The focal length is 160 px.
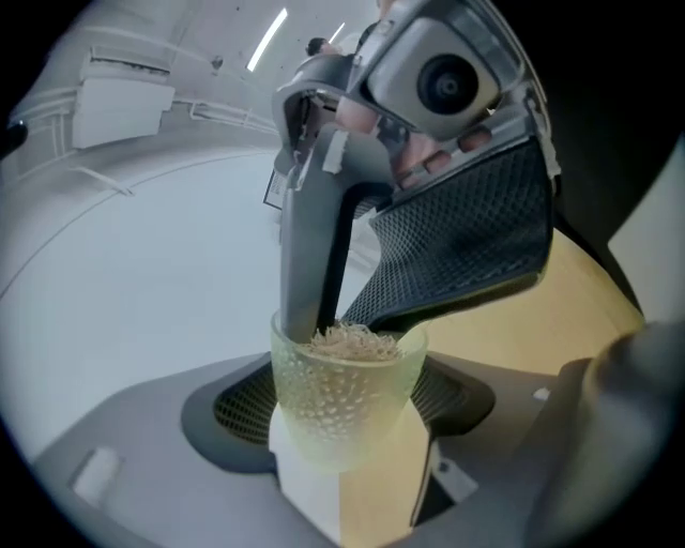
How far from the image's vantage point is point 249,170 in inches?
52.22

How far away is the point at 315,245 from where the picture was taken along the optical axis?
7.7 centimetres

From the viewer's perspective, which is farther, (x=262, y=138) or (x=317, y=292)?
(x=262, y=138)

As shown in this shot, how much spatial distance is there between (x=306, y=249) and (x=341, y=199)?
31 millimetres

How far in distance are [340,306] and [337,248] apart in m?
0.633

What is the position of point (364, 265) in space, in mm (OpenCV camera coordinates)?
(133, -49, 952)

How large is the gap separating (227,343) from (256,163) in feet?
6.870

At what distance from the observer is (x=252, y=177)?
124.1cm

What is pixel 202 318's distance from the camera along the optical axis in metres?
0.382

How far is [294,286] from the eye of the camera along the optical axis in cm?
7.7

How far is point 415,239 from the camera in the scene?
0.096 meters

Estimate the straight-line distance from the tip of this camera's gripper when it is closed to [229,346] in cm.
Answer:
44.6

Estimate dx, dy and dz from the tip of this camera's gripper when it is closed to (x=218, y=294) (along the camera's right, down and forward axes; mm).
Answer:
(-414, 15, 346)

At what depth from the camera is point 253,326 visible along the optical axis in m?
0.452

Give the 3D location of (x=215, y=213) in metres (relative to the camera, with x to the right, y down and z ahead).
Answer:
(-0.667, -0.322, 0.697)

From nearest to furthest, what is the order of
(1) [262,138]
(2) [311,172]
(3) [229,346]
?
(2) [311,172] → (3) [229,346] → (1) [262,138]

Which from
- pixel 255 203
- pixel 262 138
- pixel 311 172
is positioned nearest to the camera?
pixel 311 172

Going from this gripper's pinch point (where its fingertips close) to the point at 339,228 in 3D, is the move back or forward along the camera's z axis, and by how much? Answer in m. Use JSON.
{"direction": "back", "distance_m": 0.031}

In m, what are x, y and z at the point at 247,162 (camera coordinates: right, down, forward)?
(-1.095, -1.307, 1.500)

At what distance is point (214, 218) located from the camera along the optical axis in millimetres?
668

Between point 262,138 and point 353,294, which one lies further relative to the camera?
point 262,138

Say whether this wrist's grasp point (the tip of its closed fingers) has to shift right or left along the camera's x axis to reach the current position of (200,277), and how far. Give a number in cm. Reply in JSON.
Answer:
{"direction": "left", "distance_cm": 49.6}

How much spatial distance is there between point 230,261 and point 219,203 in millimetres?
492

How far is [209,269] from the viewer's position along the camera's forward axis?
1.616ft

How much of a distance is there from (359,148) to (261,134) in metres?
4.068

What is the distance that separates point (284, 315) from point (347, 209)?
0.063 metres

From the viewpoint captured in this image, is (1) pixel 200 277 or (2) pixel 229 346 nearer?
(2) pixel 229 346
